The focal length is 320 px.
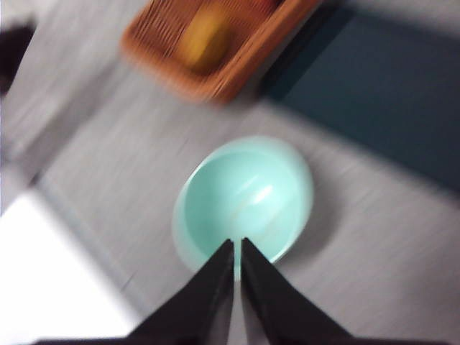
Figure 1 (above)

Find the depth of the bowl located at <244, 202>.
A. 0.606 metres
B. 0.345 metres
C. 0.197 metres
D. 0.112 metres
B
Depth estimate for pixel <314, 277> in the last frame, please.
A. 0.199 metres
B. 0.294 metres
B
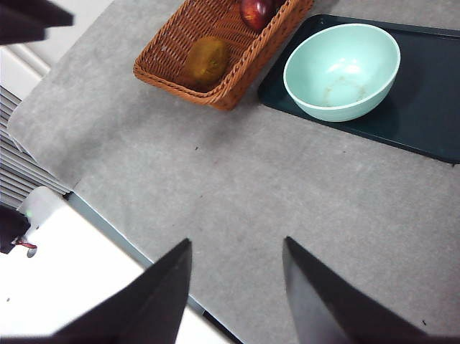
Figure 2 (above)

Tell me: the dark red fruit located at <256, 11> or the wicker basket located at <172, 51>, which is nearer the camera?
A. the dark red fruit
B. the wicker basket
A
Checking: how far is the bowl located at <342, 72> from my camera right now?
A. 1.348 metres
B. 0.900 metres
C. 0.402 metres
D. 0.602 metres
C
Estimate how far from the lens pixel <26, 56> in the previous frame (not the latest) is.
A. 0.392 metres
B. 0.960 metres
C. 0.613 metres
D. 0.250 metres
C
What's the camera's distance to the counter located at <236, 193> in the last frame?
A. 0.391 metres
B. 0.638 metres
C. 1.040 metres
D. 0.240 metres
A
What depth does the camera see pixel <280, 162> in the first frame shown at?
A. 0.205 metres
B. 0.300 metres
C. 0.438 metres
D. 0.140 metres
B
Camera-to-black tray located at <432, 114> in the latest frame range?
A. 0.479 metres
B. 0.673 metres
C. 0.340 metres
C
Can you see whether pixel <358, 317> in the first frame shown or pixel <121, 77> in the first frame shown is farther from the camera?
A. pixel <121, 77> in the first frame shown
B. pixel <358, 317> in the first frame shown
A
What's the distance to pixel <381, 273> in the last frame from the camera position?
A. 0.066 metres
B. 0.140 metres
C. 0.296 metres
C
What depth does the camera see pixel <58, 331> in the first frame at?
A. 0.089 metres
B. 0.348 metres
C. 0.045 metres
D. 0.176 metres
B
